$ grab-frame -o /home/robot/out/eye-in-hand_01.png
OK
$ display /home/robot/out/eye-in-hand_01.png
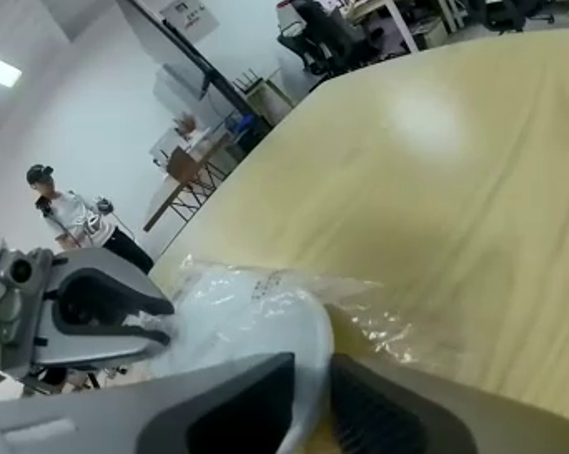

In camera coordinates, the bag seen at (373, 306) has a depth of 5.1 inches.
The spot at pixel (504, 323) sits 3.0 inches from the camera.
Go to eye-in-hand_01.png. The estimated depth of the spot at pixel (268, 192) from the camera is 13.1 inches.
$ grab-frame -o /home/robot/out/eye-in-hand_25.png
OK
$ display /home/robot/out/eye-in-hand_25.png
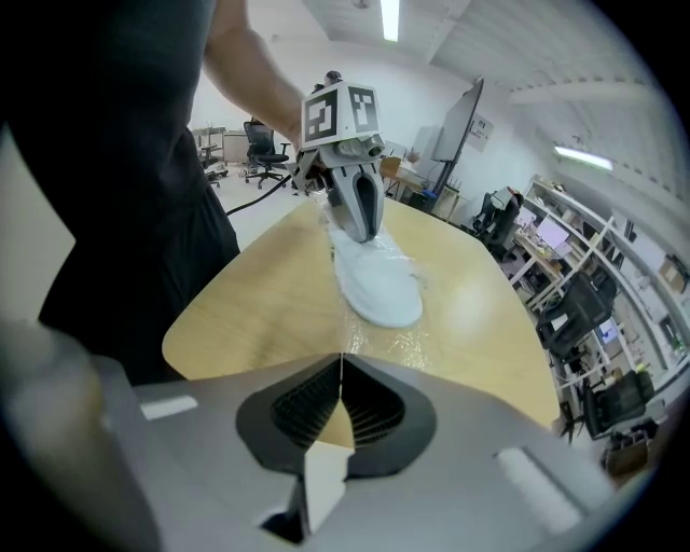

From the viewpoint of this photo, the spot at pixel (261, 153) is 86.1 inches away.
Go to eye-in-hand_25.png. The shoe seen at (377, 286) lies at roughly 7.5 inches from the camera.
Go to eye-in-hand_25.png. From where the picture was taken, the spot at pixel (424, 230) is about 15.8 inches away.
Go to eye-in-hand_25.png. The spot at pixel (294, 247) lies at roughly 8.7 inches from the camera.
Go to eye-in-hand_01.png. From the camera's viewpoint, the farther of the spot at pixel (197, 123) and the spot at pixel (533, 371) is the spot at pixel (197, 123).
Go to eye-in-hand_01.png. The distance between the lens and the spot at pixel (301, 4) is 65.3 inches.
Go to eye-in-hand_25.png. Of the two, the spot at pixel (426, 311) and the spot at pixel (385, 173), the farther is the spot at pixel (385, 173).
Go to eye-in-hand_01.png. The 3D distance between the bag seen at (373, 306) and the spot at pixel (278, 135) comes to 16.9 inches.
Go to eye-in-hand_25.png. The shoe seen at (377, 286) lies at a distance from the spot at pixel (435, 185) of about 79.3 inches.
